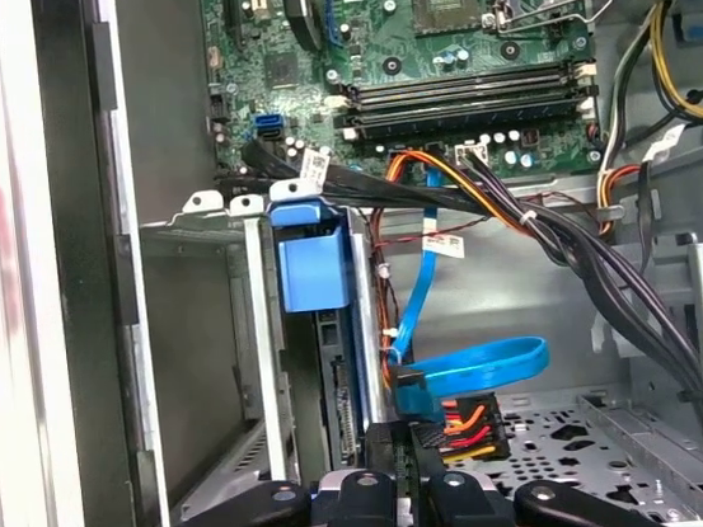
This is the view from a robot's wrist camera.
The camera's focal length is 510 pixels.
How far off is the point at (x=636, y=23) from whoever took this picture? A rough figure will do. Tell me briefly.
The point at (x=636, y=23) sits about 31 cm away.

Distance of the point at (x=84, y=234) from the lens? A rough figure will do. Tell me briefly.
Around 17 cm.

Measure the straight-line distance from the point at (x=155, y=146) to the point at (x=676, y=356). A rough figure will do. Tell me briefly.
24 cm

